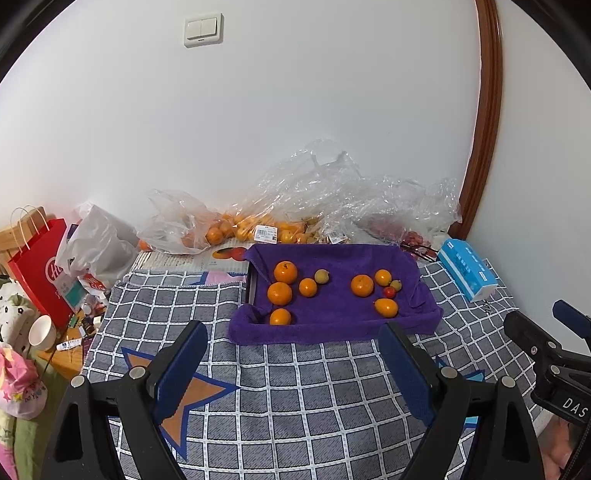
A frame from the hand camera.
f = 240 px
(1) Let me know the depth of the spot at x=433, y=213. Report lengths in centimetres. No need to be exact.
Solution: 56
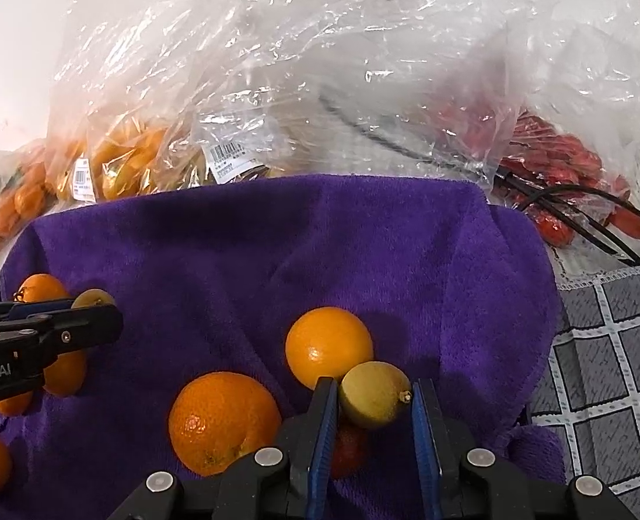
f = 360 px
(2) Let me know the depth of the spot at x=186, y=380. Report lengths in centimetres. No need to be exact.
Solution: 15
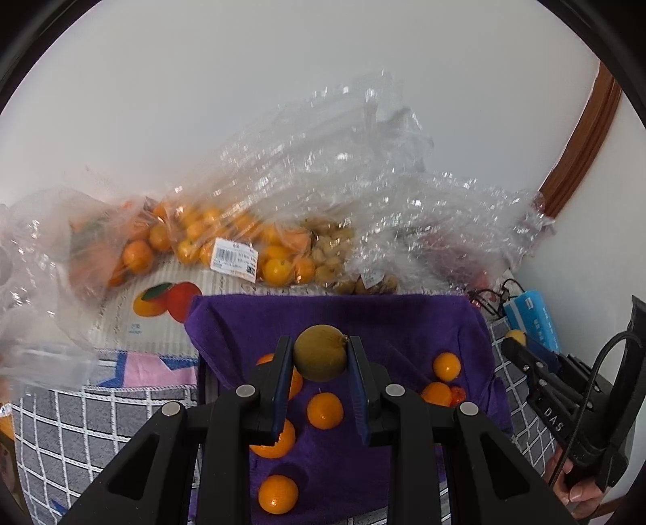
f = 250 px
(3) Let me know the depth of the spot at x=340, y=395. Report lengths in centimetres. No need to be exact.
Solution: 22
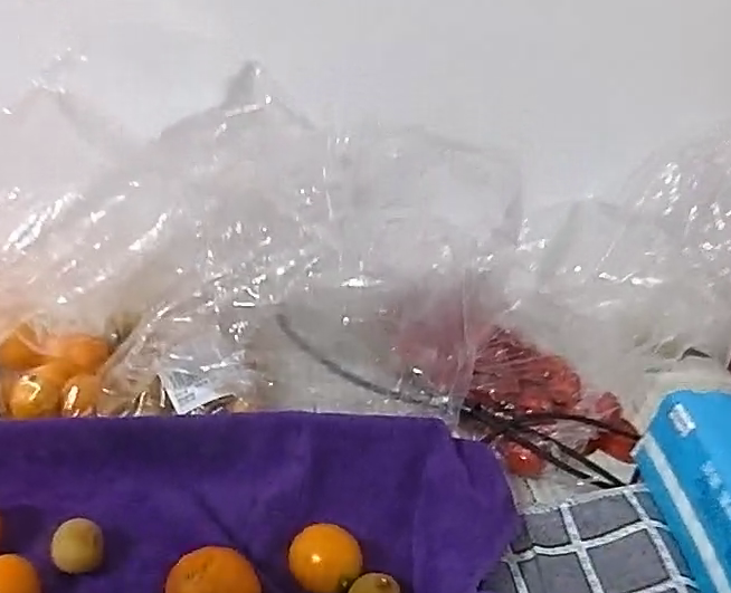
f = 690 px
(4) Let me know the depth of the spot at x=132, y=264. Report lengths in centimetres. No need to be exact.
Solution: 42
